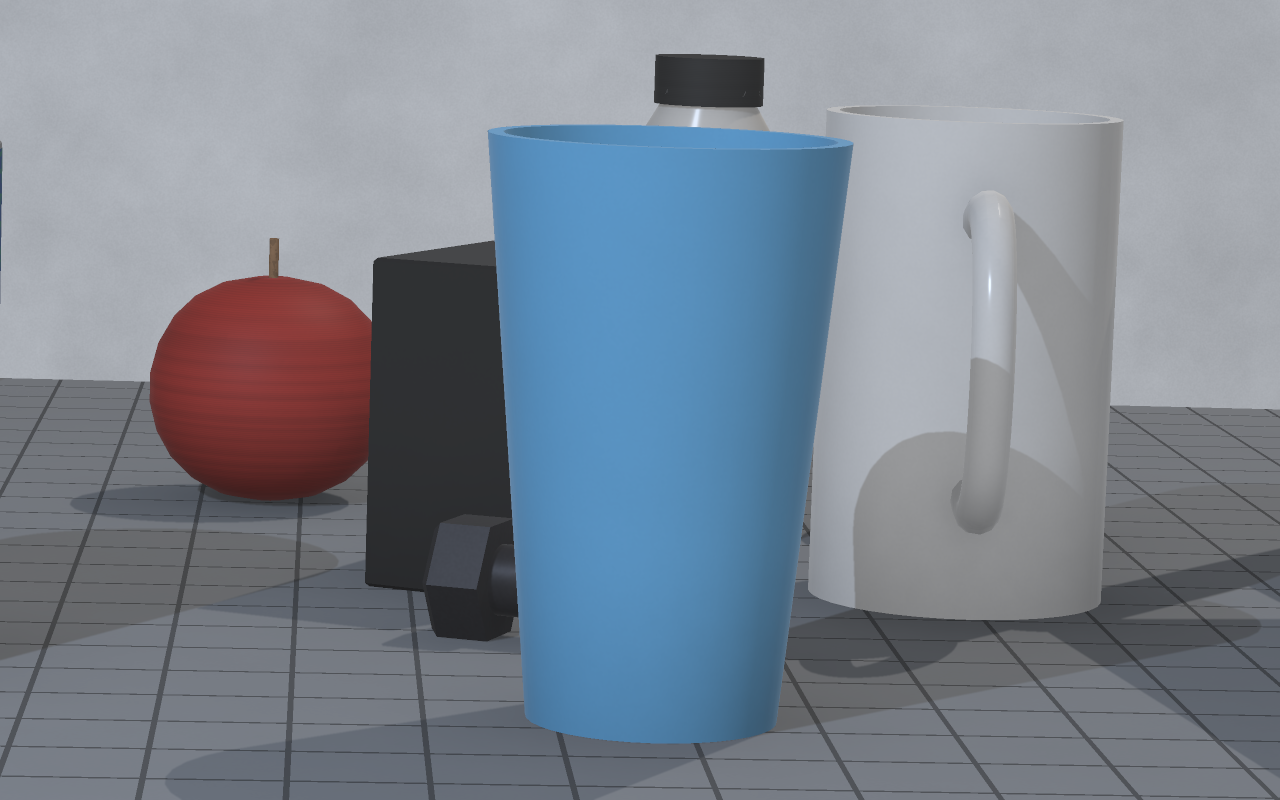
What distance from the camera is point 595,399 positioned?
79.2 cm

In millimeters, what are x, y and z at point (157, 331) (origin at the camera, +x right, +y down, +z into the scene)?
(-177, -25, 1542)

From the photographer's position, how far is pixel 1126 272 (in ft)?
5.135

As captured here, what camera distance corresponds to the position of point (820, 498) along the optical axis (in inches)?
38.31

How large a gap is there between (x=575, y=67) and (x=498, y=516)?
60.6cm

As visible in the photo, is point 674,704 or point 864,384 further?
point 864,384

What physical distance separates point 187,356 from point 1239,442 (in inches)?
14.34

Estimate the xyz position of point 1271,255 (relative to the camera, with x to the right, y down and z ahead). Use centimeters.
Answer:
(23.6, -5.4, 156.8)

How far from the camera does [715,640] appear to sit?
80.2 cm

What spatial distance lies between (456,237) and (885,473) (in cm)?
60.9

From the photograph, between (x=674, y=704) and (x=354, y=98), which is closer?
(x=674, y=704)

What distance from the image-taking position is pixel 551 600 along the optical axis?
80.7 centimetres

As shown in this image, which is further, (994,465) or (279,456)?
(279,456)

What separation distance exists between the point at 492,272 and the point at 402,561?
0.233ft

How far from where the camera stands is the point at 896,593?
955 mm

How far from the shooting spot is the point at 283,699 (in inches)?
32.84

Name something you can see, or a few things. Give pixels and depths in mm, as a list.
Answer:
- cup (661, 413): 790 mm

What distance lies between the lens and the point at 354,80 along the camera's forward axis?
1535 millimetres
